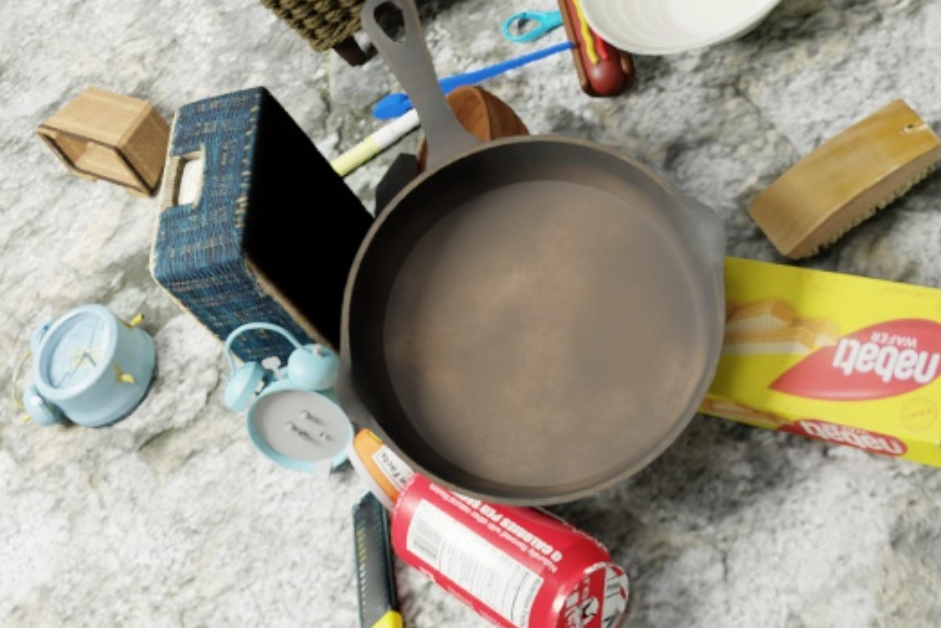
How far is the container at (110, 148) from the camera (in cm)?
140.2
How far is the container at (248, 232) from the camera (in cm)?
113.6
